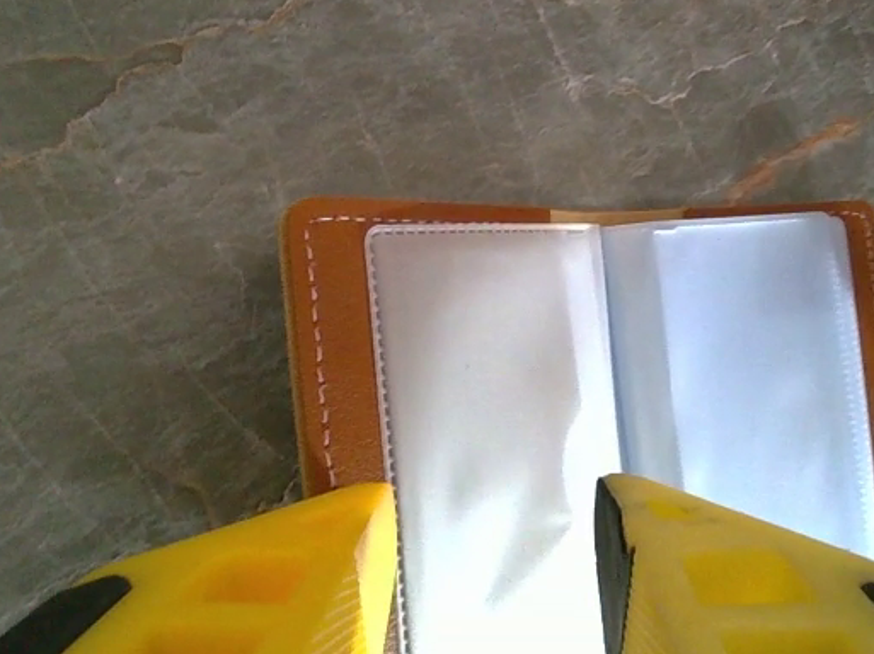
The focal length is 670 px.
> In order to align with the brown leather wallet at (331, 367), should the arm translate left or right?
To reach the brown leather wallet at (331, 367), the hand has to go left.
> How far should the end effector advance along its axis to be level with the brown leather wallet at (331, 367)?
The brown leather wallet at (331, 367) lies ahead of the gripper tips, along the gripper axis, by 10 mm.
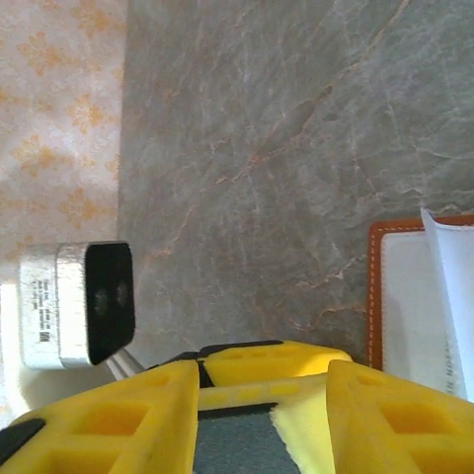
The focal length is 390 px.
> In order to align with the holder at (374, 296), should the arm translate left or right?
To reach the holder at (374, 296), the hand has to go right.
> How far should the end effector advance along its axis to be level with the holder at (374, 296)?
The holder at (374, 296) lies ahead of the gripper tips, along the gripper axis, by 54 mm.
